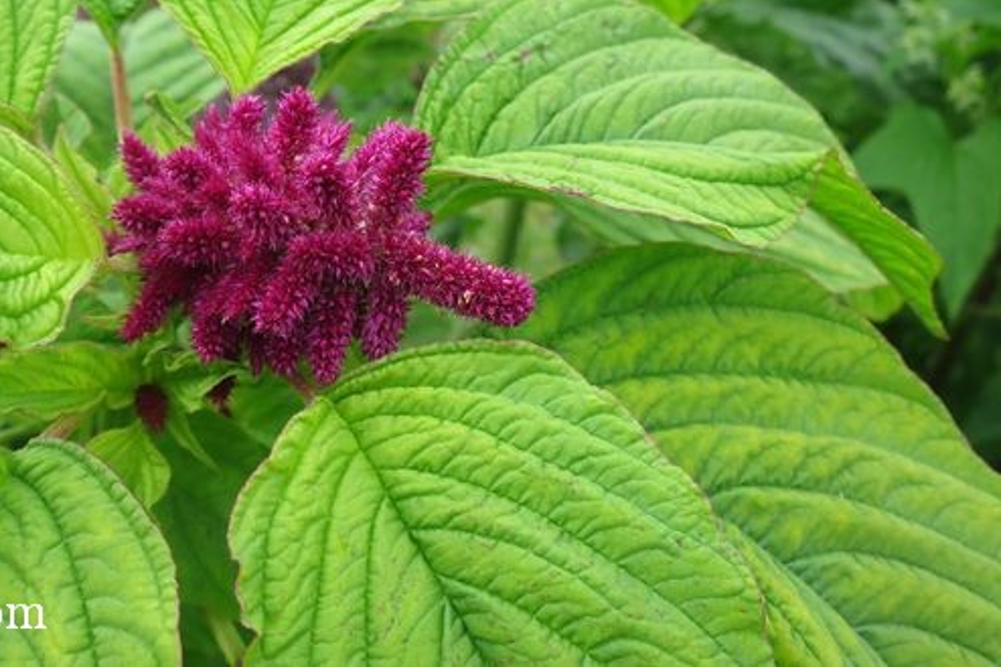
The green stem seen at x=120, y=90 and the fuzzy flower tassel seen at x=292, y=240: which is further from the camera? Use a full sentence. Ranking the green stem seen at x=120, y=90 and the fuzzy flower tassel seen at x=292, y=240 by depth, the farther comes out as the green stem.
